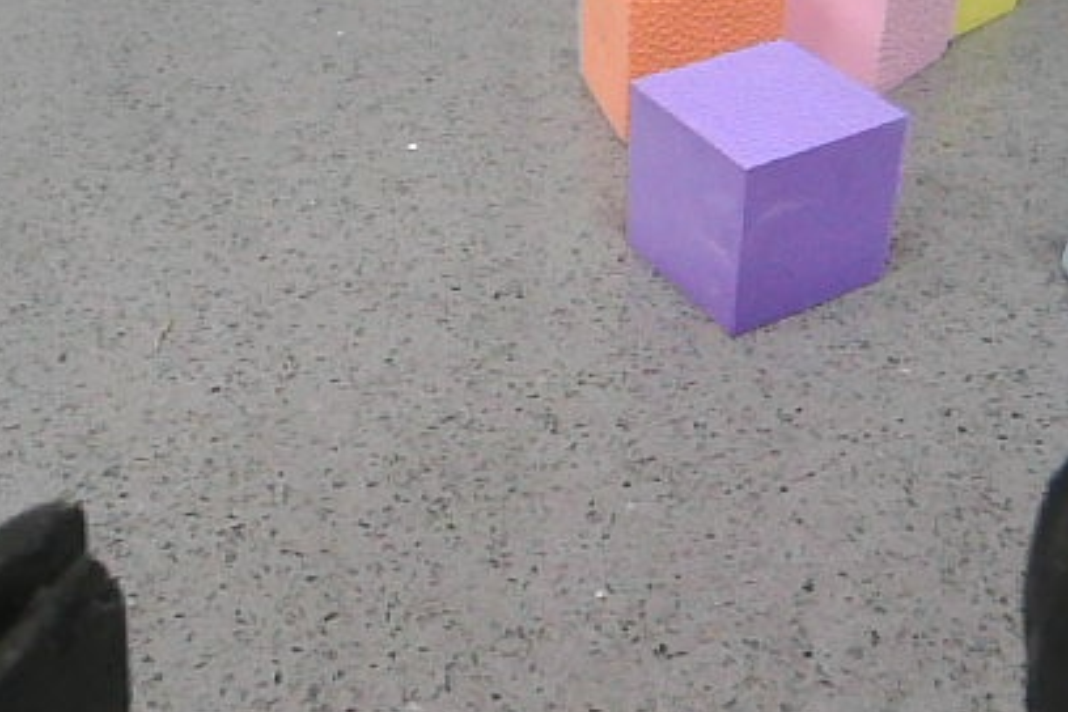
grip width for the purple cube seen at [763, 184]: 82 millimeters
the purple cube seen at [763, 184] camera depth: 356 millimeters
